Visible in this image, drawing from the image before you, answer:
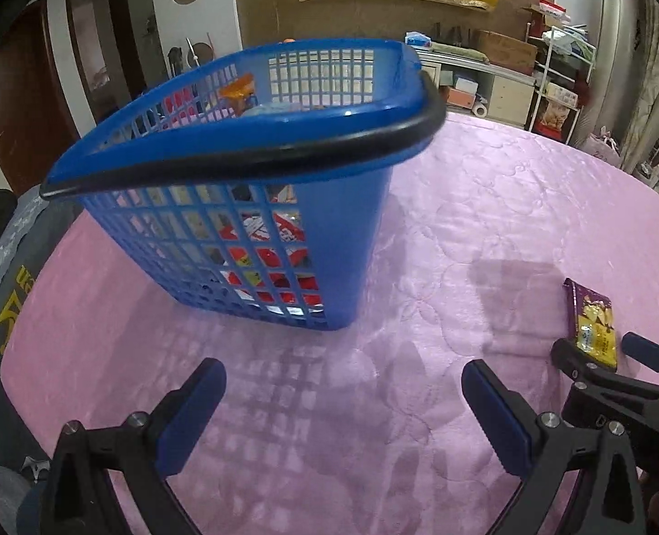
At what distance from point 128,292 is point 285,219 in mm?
182

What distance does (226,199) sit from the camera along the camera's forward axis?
0.258ft

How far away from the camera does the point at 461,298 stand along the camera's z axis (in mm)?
165

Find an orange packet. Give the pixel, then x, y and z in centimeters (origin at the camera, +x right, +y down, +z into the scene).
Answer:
[236,88], at (-8.6, -16.3, 20.7)

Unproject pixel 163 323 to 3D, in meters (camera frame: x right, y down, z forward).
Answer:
(-0.115, 0.037, 0.165)

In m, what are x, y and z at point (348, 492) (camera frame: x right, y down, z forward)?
(0.008, 0.107, 0.101)

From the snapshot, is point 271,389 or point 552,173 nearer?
point 271,389

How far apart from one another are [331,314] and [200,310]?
0.093 metres

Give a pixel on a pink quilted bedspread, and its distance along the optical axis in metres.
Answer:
(496, 209), 0.220 metres

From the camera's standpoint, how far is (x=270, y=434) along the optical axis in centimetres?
12.1

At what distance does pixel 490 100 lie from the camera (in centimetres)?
115.6

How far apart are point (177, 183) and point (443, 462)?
157 mm

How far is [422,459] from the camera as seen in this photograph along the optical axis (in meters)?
0.108

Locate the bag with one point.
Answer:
(592, 322)

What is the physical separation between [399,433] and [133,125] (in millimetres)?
228

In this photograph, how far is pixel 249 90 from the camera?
0.212 metres

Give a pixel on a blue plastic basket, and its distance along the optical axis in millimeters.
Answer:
[229, 163], 52 millimeters

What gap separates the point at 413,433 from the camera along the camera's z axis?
117 mm

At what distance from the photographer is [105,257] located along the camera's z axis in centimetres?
21.5

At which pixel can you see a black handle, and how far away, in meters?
(265, 156), 0.050 meters

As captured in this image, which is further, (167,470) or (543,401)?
(543,401)

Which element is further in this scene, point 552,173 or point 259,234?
point 552,173
